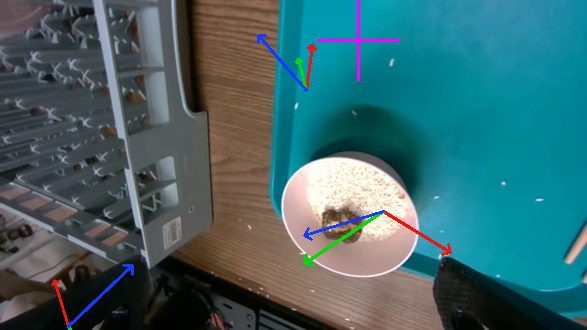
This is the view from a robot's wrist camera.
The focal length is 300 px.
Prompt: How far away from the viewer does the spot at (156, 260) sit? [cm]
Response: From the lens, the spot at (156, 260) is about 32.7 centimetres away.

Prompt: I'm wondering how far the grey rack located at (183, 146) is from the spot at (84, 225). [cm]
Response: The distance from the spot at (84, 225) to the grey rack located at (183, 146) is 18.6 centimetres.

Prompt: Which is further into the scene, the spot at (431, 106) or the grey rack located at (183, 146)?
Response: For the spot at (431, 106) versus the grey rack located at (183, 146), the deeper object is the grey rack located at (183, 146).

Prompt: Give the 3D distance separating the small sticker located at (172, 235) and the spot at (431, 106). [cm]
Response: Measured in 3D, the distance from the small sticker located at (172, 235) to the spot at (431, 106) is 29.9 centimetres.

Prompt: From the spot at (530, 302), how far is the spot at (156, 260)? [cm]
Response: Going straight from the spot at (530, 302) to the spot at (156, 260) covers 34.0 centimetres.

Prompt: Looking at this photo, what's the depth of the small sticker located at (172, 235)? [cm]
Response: The small sticker located at (172, 235) lies at roughly 34.1 centimetres from the camera.

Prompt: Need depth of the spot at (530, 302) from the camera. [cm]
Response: Measured from the camera, the spot at (530, 302) is 6.4 centimetres away.

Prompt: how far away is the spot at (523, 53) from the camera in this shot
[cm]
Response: The distance between the lens and the spot at (523, 53) is 20.4 centimetres.

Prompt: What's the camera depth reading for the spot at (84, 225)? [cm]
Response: From the lens, the spot at (84, 225) is about 37.7 centimetres away.

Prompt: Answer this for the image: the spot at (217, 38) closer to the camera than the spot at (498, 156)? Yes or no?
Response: No.

